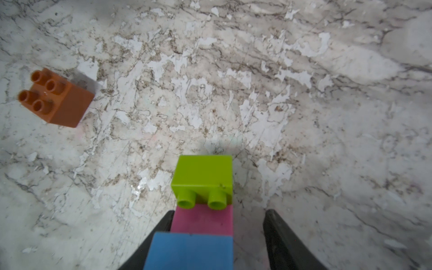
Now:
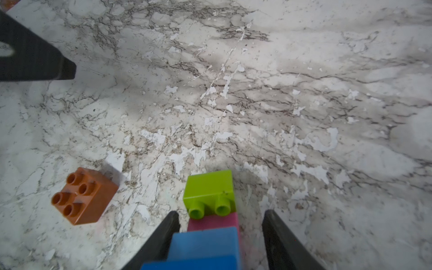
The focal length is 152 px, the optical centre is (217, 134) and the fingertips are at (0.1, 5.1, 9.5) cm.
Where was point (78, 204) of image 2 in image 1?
[49, 102]
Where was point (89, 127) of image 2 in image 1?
[54, 34]
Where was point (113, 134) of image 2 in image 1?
[82, 42]
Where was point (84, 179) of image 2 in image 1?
[52, 78]
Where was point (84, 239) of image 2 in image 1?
[65, 142]
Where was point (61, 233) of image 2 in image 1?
[40, 138]
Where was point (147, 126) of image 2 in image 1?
[121, 32]
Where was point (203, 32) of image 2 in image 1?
out of view
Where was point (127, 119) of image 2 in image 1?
[97, 25]
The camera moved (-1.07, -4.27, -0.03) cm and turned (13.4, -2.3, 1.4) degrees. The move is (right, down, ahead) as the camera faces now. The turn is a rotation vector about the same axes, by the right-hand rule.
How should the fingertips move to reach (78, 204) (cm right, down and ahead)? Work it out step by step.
Same point in image 1: (49, 102)
Lens distortion: small, but non-square pixels can throw off triangulation
Estimated depth ≈ 11.8 cm
Right of the camera ≈ -10.9 cm
Down from the camera ≈ 5.1 cm
Offset = (right, down, depth) - fingertips = (-10.9, 5.1, 11.8) - (0.1, 5.1, 9.5) = (-11.0, 0.0, 2.3) cm
Would the fingertips close on that exact spot? no
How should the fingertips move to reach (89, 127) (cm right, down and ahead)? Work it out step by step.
Same point in image 1: (54, 34)
Lens distortion: small, but non-square pixels can throw off triangulation
Estimated depth ≈ 17.1 cm
Right of the camera = (x - centre x) · depth / focal length = (89 - 217) · 17.1 / 152 = -14.4 cm
Down from the camera = (y - centre y) · depth / focal length = (127 - 134) · 17.1 / 152 = -0.8 cm
Offset = (right, down, depth) - fingertips = (-14.4, -0.8, 17.1) - (0.1, 5.1, 9.5) = (-14.5, -5.9, 7.6) cm
Would the fingertips close on that exact spot? no
